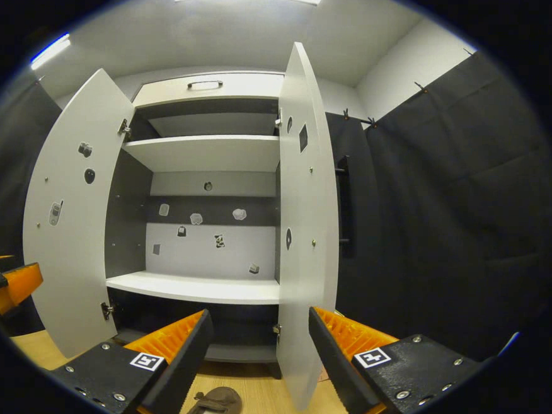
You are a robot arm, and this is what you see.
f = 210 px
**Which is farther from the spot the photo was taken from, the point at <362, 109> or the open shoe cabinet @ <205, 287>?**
point at <362, 109>

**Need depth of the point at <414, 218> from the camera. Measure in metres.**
0.784

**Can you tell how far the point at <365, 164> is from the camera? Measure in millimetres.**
1024

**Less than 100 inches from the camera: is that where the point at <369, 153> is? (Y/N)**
Y

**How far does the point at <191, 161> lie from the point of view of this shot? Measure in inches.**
26.2

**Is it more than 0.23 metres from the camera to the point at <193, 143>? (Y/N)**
Y

